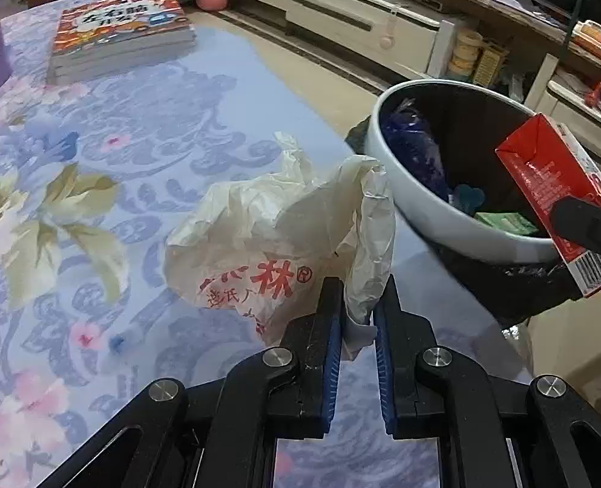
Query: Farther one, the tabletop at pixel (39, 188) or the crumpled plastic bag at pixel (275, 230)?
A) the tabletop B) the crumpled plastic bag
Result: A
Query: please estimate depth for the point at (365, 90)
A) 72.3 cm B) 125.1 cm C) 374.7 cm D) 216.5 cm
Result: B
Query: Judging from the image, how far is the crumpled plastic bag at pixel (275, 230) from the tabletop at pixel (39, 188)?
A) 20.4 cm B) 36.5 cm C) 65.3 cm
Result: A
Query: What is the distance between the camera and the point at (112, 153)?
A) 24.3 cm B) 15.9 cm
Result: A
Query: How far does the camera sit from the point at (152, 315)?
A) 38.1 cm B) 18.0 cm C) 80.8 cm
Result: B
